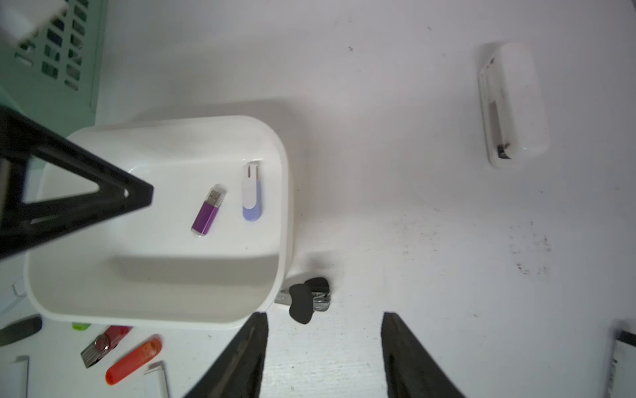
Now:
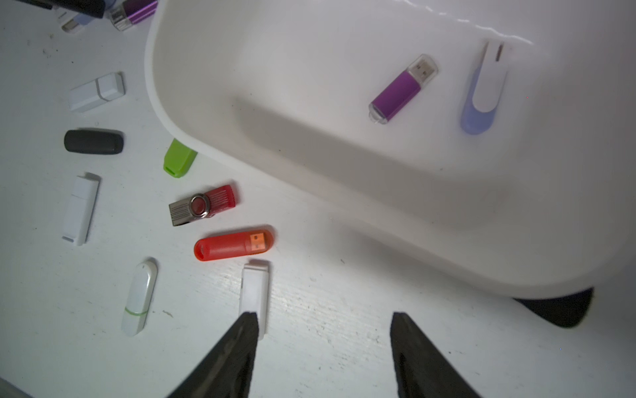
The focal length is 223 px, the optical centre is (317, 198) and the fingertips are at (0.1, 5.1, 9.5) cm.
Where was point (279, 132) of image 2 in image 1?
[145, 268]
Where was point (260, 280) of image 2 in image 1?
[157, 378]
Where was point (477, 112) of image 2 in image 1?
[248, 209]
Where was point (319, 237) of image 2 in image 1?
[189, 327]
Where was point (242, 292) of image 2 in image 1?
[146, 395]
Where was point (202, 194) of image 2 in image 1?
[102, 334]
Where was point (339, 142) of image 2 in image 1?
[182, 258]
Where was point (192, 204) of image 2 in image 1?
[97, 345]
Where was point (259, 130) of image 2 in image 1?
[133, 271]
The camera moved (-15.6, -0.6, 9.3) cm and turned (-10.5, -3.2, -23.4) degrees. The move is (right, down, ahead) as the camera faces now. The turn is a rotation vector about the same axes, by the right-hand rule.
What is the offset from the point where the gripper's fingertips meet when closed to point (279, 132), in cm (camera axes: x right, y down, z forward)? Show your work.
In image 1: (145, 268)
Lens distortion: small
With the camera's turn undone = (145, 268) rotated by (10.5, 3.2, 23.4) degrees = (161, 158)
Disparity in x = 161 − 279 = -118 px
Pixels from centre = 161 − 317 = -156 px
Depth = (focal length × move right − pixels from centre × move ahead) ÷ disparity = (223 × (-15.6) − (-156) × 9.3) ÷ (-118) = (-3478.8 − (-1450.8)) ÷ (-118) = -2028 ÷ (-118) = 17.2 cm
Right of the camera ≈ -2.9 cm
Down from the camera ≈ -4.7 cm
Offset = (right, down, depth) − fingertips = (-2.9, -4.7, 17.2) − (0.1, 5.1, 9.5) = (-3.0, -9.8, 7.7) cm
Between the fingers? no
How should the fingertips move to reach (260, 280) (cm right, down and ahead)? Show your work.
In image 1: (157, 378)
Lens distortion: small
With the camera's turn undone = (157, 378) rotated by (10.5, 3.2, 23.4) degrees = (146, 251)
Disparity in x = 146 − 260 = -114 px
Pixels from centre = 146 − 317 = -171 px
Depth = (focal length × move right − pixels from centre × move ahead) ÷ disparity = (223 × (-15.6) − (-171) × 9.3) ÷ (-114) = (-3478.8 − (-1590.3)) ÷ (-114) = -1888.5 ÷ (-114) = 16.6 cm
Right of the camera ≈ -4.3 cm
Down from the camera ≈ 5.7 cm
Offset = (right, down, depth) − fingertips = (-4.3, 5.7, 16.6) − (0.1, 5.1, 9.5) = (-4.4, 0.6, 7.1) cm
Between the fingers? no
